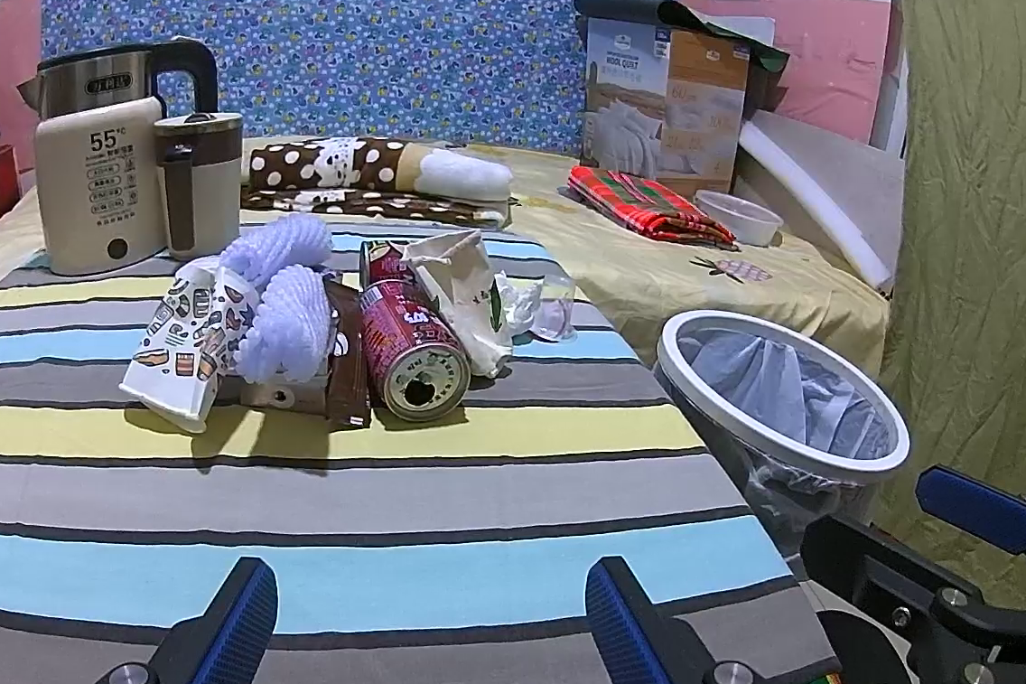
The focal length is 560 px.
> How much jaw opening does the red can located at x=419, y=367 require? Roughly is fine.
approx. 0.05 m
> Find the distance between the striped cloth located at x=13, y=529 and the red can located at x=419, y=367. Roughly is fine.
approx. 0.22 m
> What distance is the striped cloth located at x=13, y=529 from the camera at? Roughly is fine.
approx. 0.20 m
